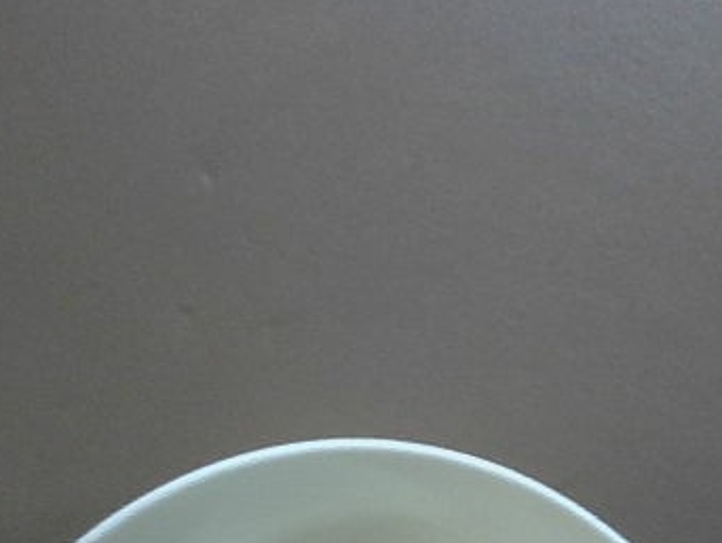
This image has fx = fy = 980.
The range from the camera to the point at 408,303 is 20.2 cm.
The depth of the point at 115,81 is 20.9 cm.
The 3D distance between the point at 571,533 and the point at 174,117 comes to 11.8 cm.
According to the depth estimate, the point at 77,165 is 20.2 cm from the camera.
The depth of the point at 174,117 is 20.8 cm.
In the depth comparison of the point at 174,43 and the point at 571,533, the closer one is the point at 571,533.
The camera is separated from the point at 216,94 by 21.1 cm.
